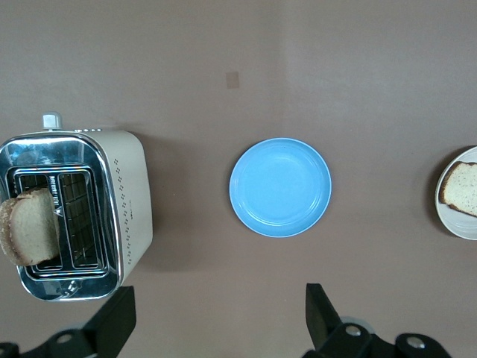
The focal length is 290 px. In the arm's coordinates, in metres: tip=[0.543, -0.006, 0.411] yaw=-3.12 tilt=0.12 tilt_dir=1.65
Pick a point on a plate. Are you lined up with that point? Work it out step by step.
Plate: at (280, 179)
Where the gripper would land: (234, 171)
Offset right in the picture ≈ 0.092 m
Offset up in the picture ≈ -0.020 m
Picture right, in the arm's axes = (cos(yaw), sin(yaw)) = (cos(-3.12), sin(-3.12)) = (-1.000, -0.022)
Picture up, in the arm's axes = (-sin(yaw), cos(yaw)) = (0.022, -1.000)
Move = offset right × picture right + offset up × picture up = 0.092 × (-1.000, -0.022) + (-0.020) × (0.022, -1.000) = (-0.092, 0.018) m
Target = tip + move = (0.543, -0.006) + (-0.092, 0.018) = (0.451, 0.012) m
Distance to move = √((-0.092)² + 0.018²) = 0.094 m
Lined up (within 0.02 m)? 0.094 ≥ 0.02, so no
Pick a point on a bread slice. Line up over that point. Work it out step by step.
Bread slice: at (28, 220)
Where the gripper would land: (234, 171)
Offset right in the picture ≈ -0.269 m
Offset up in the picture ≈ -0.027 m
Picture right, in the arm's axes = (cos(yaw), sin(yaw)) = (cos(-3.12), sin(-3.12)) = (-1.000, -0.022)
Picture up, in the arm's axes = (-sin(yaw), cos(yaw)) = (0.022, -1.000)
Move = offset right × picture right + offset up × picture up = -0.269 × (-1.000, -0.022) + (-0.027) × (0.022, -1.000) = (0.268, 0.033) m
Target = tip + move = (0.543, -0.006) + (0.268, 0.033) = (0.811, 0.027) m
Distance to move = √(0.268² + 0.033²) = 0.270 m
Already lined up (within 0.02 m)? 0.270 ≥ 0.02, so no
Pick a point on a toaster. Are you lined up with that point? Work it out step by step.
Toaster: at (93, 171)
Where the gripper would land: (234, 171)
Offset right in the picture ≈ -0.185 m
Offset up in the picture ≈ 0.033 m
Picture right, in the arm's axes = (cos(yaw), sin(yaw)) = (cos(-3.12), sin(-3.12)) = (-1.000, -0.022)
Picture up, in the arm's axes = (-sin(yaw), cos(yaw)) = (0.022, -1.000)
Move = offset right × picture right + offset up × picture up = -0.185 × (-1.000, -0.022) + 0.033 × (0.022, -1.000) = (0.186, -0.029) m
Target = tip + move = (0.543, -0.006) + (0.186, -0.029) = (0.729, -0.035) m
Distance to move = √(0.186² + (-0.029)²) = 0.188 m
Lined up (within 0.02 m)? 0.188 ≥ 0.02, so no
